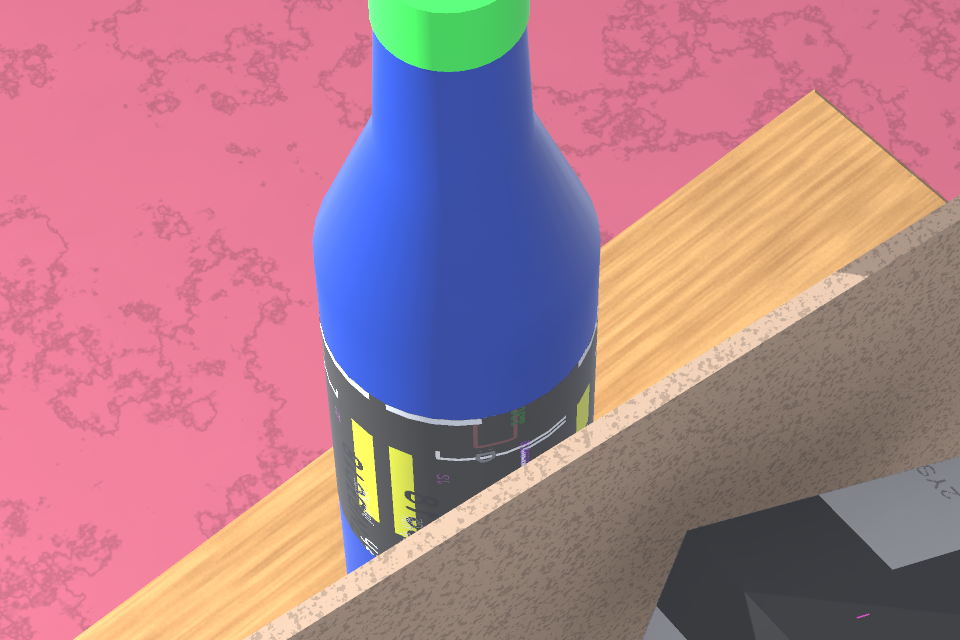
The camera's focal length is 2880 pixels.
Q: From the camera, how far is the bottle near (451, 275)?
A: about 57.0 cm
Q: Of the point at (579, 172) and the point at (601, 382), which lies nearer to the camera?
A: the point at (601, 382)
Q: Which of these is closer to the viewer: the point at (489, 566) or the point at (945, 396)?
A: the point at (489, 566)
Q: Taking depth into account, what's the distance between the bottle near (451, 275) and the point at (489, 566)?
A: about 6.1 cm
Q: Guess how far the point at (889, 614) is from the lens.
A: about 54.7 cm
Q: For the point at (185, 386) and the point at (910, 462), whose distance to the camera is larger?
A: the point at (185, 386)
